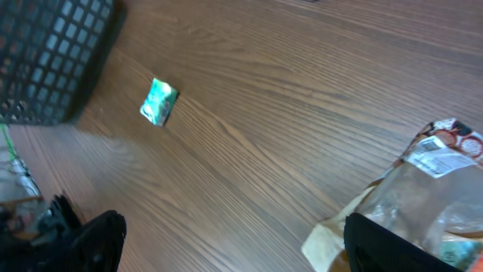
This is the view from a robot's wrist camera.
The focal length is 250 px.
Where is the green packet seen at (158, 104) left-right relative to the gripper fingers, and how far? -> 5.8 in left.
Give the along-axis distance from the fingertip plane to the green packet seen at (158, 104). -> Roughly 13.6 in.
